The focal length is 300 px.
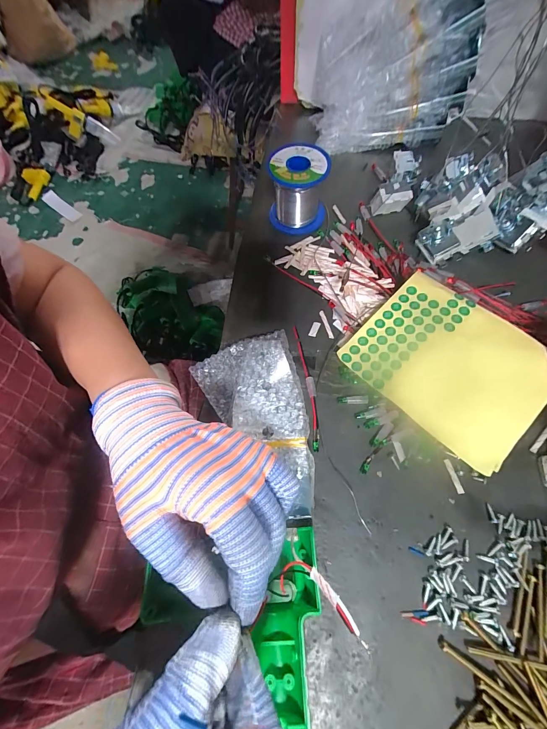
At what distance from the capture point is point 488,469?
23.5 centimetres

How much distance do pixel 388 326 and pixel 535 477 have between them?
172 millimetres

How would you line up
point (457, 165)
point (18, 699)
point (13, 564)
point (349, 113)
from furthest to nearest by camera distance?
point (349, 113) > point (457, 165) > point (18, 699) > point (13, 564)

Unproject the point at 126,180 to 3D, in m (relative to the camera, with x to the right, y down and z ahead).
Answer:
(-0.791, -0.993, 1.620)

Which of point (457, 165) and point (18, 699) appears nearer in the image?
point (18, 699)

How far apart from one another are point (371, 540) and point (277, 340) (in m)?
0.183

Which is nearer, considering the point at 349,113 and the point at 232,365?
the point at 232,365

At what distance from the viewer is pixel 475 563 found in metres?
0.226

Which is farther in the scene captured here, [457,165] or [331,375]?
[457,165]

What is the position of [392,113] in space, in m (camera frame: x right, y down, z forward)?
(0.148, -0.312, 0.374)

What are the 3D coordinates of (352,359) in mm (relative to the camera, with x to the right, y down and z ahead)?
(73, -4, 276)

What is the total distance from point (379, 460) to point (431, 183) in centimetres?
29.9

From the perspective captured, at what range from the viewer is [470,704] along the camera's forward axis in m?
0.197

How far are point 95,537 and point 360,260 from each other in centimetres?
37.7

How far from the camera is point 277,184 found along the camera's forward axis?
1.040 ft

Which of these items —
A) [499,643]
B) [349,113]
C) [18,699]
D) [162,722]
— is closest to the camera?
[162,722]

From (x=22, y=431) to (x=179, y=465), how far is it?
119 mm

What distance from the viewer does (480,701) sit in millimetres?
196

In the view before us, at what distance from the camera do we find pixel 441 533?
23.3 cm

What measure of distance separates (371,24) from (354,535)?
0.514 m

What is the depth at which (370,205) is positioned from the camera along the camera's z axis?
0.353m

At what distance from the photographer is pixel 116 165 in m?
1.693

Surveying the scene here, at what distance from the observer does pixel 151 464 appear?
161 millimetres
